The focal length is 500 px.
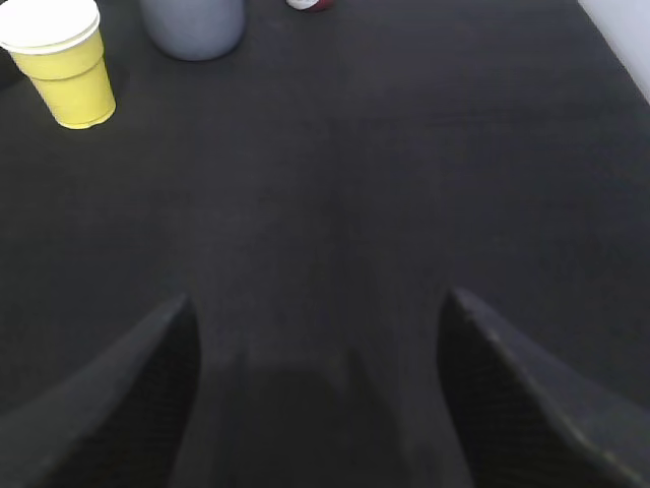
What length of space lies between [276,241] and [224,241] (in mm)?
33

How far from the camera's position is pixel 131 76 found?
0.413 meters

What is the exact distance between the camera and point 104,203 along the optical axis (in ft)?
1.104

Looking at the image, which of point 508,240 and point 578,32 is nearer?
point 508,240

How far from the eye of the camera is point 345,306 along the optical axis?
0.292 m

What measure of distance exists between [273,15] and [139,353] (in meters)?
0.438

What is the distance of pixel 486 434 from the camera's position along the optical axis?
0.088 m

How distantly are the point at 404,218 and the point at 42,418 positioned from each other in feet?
0.920

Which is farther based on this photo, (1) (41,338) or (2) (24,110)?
(2) (24,110)

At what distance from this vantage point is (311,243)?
0.318 m

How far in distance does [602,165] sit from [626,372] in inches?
6.09

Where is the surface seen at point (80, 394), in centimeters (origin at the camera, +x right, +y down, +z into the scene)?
(-3.6, 2.5, 7.3)

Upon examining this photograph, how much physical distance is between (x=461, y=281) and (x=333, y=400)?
106mm

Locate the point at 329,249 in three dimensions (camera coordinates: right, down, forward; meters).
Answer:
(0.001, 0.015, 0.316)

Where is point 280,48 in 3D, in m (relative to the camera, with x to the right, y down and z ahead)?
(-0.041, -0.155, 0.437)

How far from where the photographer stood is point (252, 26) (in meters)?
0.455

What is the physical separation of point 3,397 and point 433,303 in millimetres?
236

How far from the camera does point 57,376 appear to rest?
264mm

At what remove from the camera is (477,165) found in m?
0.359

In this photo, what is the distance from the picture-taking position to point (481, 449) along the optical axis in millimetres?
89
